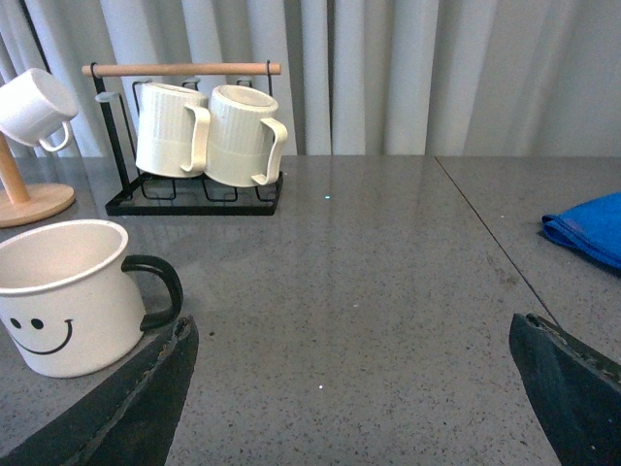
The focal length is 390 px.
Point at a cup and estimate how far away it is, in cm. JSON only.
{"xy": [67, 291], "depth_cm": 23.8}
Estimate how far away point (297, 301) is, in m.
0.35
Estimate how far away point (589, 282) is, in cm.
36.9
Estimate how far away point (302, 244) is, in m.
0.44
